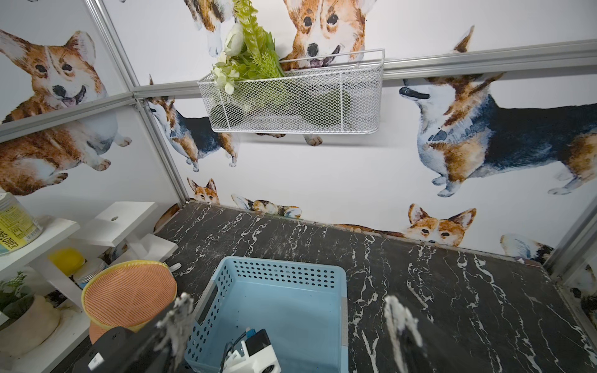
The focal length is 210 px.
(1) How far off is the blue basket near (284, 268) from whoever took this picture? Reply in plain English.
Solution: Along the camera's viewing axis, the blue basket near (284, 268) is 50 cm out.
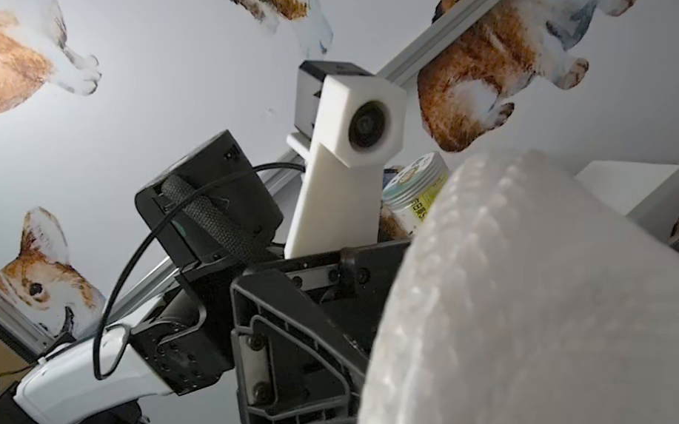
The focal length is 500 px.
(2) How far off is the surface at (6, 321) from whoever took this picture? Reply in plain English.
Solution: Along the camera's viewing axis, the surface at (6, 321) is 77 cm out.
